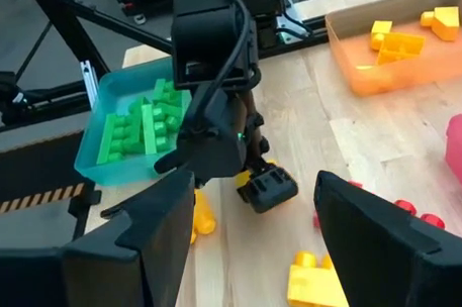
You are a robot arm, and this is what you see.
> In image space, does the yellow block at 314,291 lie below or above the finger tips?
below
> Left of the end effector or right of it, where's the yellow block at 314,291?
right
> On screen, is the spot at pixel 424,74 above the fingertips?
yes
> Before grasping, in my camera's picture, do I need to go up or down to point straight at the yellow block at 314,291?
down
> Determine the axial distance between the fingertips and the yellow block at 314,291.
172 mm
